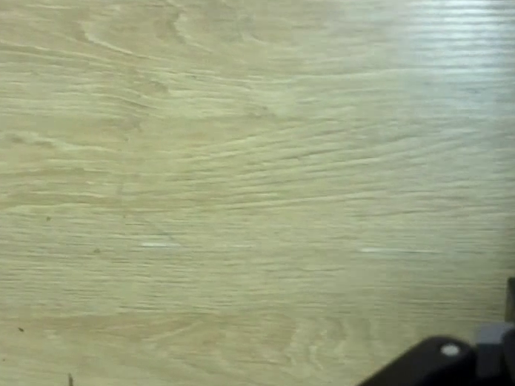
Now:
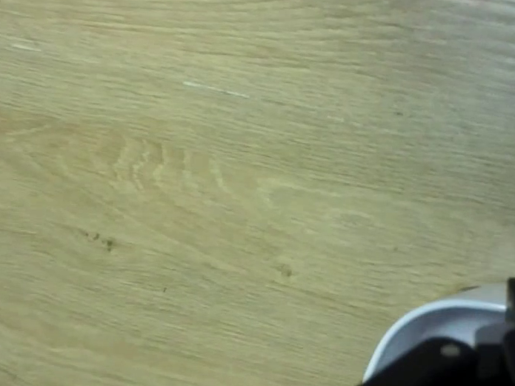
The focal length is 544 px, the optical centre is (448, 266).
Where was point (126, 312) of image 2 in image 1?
out of view
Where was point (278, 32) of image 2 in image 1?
[467, 180]
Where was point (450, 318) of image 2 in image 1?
out of view
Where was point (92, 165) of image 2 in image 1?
[259, 355]
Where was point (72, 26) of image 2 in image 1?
[215, 212]
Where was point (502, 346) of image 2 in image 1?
on the gripper
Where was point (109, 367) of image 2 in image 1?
out of view
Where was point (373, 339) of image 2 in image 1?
out of view
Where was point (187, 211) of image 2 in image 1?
hidden
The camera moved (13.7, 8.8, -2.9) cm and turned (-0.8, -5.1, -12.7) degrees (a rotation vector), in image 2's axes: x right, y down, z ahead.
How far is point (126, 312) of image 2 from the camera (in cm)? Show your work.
In image 1: out of view, so can't triangulate
Depth by eye ≈ 35.8 cm
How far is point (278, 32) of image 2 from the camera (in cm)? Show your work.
In image 1: (467, 180)
Lens distortion: small
Corrected for the turn = (467, 180) rotated by (0.8, 5.1, 12.7) degrees = (535, 183)
Parallax in x = 535 - 278 = 257 px
Pixels from centre = 535 - 448 = 87 px
Depth = (focal length × move right - pixels from centre × move ahead) / parallax = (544 × 13.7 - 87 × (-2.9)) / 257 = (7452.8 - (-252.3)) / 257 = 7705.1 / 257 = 30.0 cm
